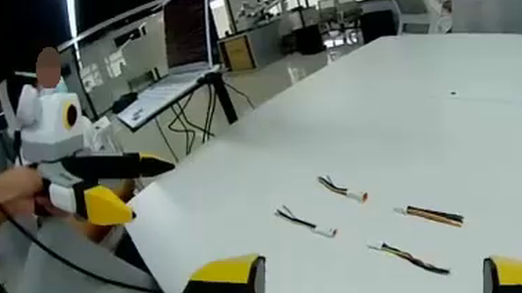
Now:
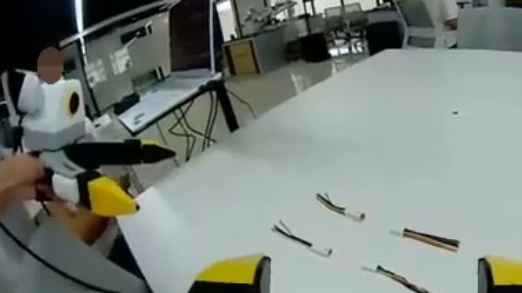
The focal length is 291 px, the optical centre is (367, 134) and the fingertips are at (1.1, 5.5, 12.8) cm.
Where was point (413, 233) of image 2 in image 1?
[417, 210]
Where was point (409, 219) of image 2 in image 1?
[411, 196]
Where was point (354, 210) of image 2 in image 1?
[356, 191]
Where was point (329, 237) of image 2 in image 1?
[333, 218]
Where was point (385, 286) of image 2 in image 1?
[390, 263]
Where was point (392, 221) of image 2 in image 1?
[395, 200]
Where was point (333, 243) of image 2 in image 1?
[337, 224]
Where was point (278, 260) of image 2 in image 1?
[281, 244]
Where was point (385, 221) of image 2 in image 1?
[388, 200]
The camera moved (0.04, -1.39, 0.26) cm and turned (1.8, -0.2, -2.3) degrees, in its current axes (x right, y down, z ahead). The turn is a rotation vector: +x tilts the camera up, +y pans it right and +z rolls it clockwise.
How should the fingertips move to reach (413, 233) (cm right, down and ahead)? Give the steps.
Same point in image 1: (417, 210)
Lens distortion: too large to triangulate
Depth by eye ≈ 33.1 cm
Right of the camera ≈ 5.5 cm
Down from the camera ≈ 11.9 cm
From the fingertips = (right, down, depth) − fingertips = (5.5, 11.9, 33.1) − (1.1, 5.5, 12.8) = (4.4, 6.4, 20.3) cm
If I closed now, would that point be between the fingertips? no
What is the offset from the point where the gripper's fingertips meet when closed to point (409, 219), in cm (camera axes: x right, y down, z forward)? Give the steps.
Same point in image 1: (411, 196)
Lens distortion: too large to triangulate
Depth by eye ≈ 35.6 cm
Right of the camera ≈ 5.3 cm
Down from the camera ≈ 10.7 cm
From the fingertips = (right, down, depth) − fingertips = (5.3, 10.7, 35.6) − (1.1, 5.5, 12.8) = (4.2, 5.2, 22.8) cm
If I closed now, would that point be between the fingertips? no
